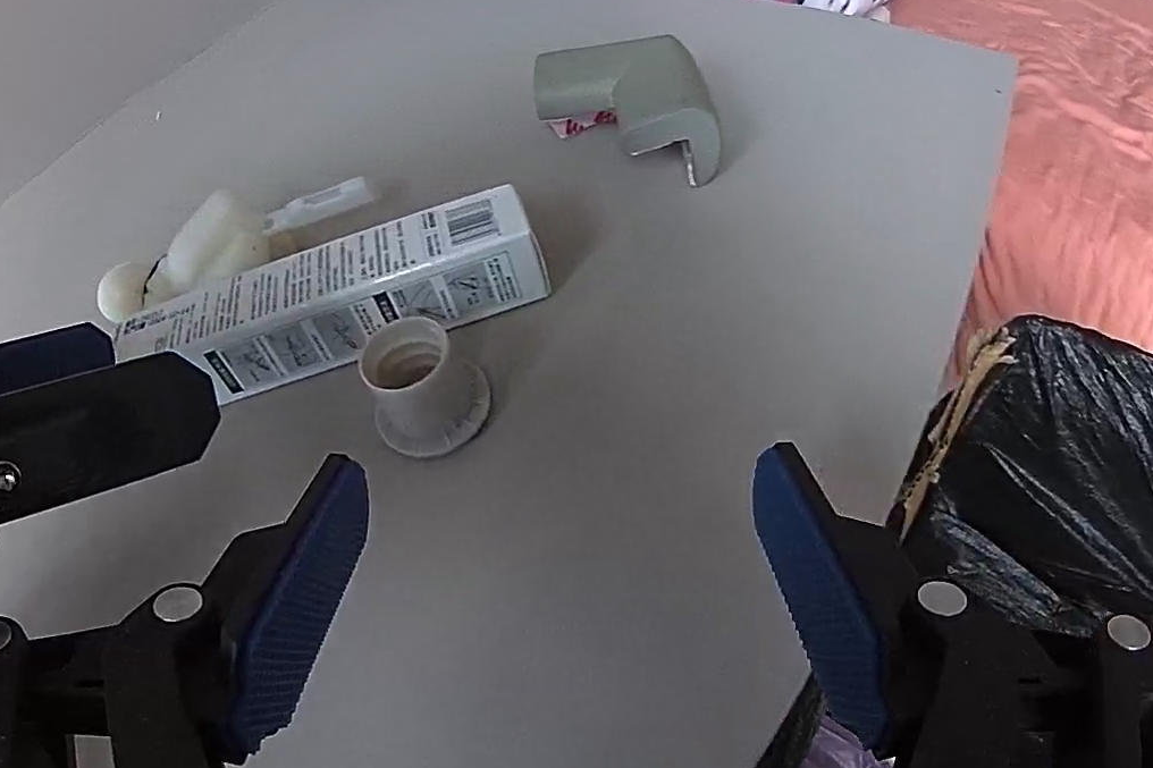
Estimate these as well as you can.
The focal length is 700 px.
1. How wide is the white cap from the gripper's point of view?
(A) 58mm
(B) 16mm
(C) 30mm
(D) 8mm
(C)
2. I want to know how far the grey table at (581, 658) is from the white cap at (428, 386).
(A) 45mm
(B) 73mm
(B)
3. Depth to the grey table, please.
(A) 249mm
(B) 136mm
(B)
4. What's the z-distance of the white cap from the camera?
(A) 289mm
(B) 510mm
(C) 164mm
(C)
